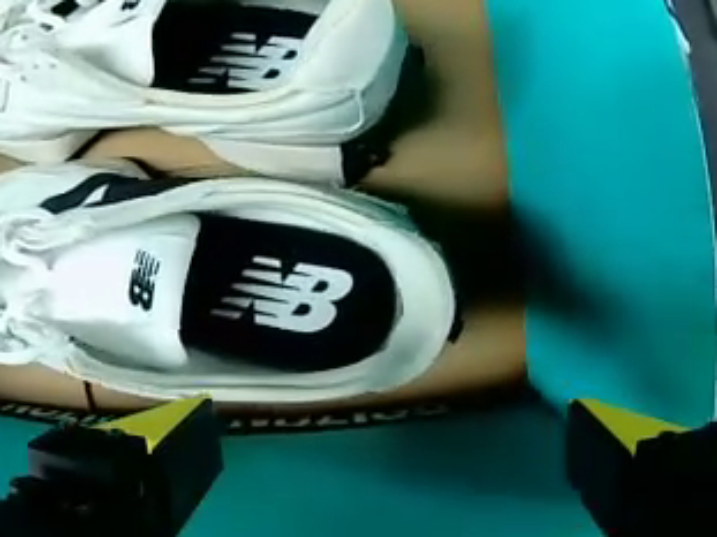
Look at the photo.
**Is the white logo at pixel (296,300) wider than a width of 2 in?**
No

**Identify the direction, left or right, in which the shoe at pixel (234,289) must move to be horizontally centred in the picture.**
Right

